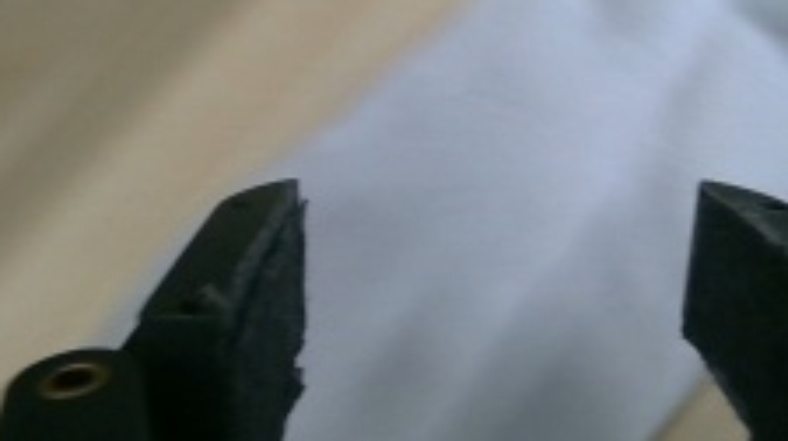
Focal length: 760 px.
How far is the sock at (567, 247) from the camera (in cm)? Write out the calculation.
Physical span ≈ 8.0 cm
Edge pixels: (379, 84), (699, 361)
Span in pixels = √((699 − 379)² + (361 − 84)²) = 423 px
Distance from the camera = focal length × physical span ÷ span in pixels = 760 × 8.0 ÷ 423 = 14.4 cm
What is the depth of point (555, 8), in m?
0.159
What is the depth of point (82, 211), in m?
0.146
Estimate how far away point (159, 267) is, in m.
0.141
